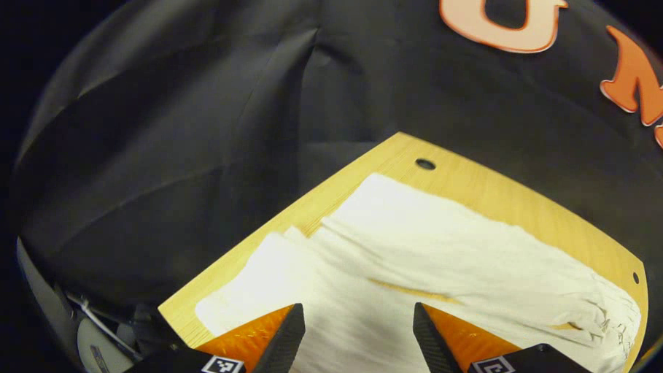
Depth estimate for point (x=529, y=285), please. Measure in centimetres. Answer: 29.4 centimetres
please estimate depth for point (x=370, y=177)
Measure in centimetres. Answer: 51.3 centimetres
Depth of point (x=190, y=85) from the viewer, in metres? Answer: 0.459 metres
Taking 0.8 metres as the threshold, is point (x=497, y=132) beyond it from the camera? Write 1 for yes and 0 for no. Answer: 0
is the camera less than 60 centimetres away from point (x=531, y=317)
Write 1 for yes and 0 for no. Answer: 1
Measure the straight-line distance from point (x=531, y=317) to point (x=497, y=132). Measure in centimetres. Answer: 56.2 centimetres
